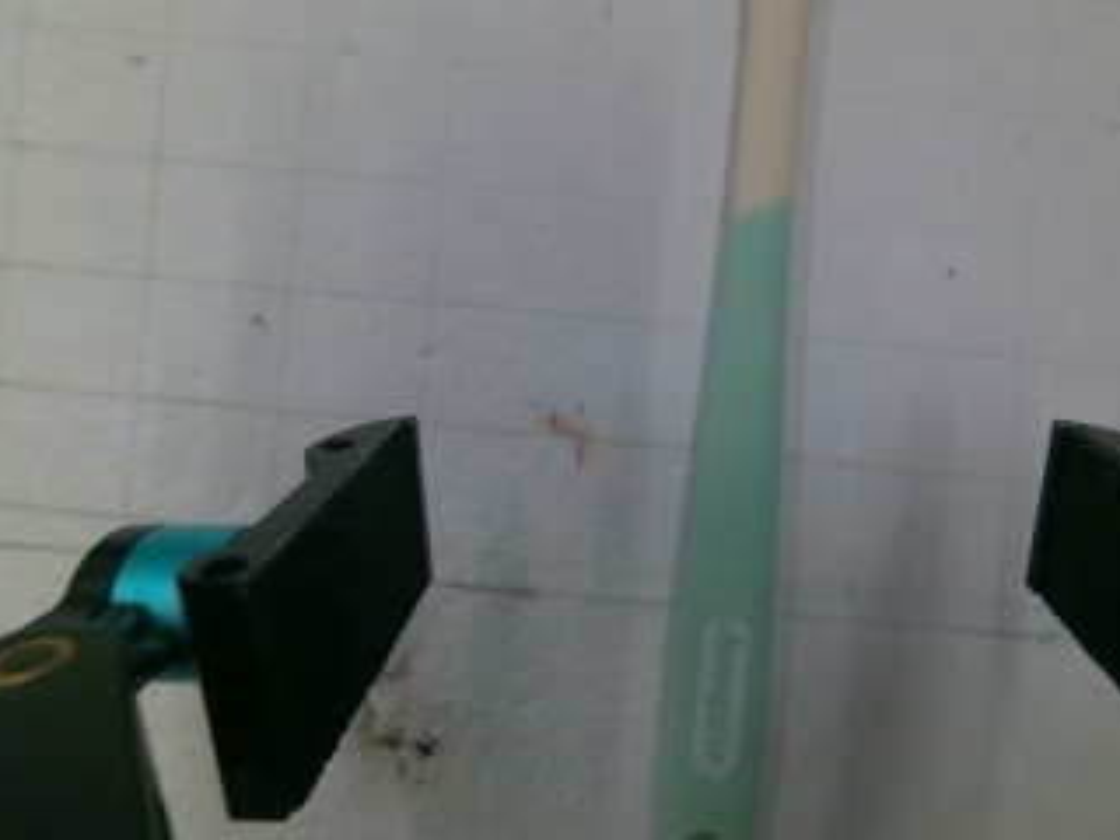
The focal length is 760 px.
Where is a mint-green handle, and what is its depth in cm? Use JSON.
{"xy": [719, 656], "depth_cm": 12.2}
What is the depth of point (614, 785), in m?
0.123
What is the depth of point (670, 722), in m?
0.123
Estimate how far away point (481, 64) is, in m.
0.123
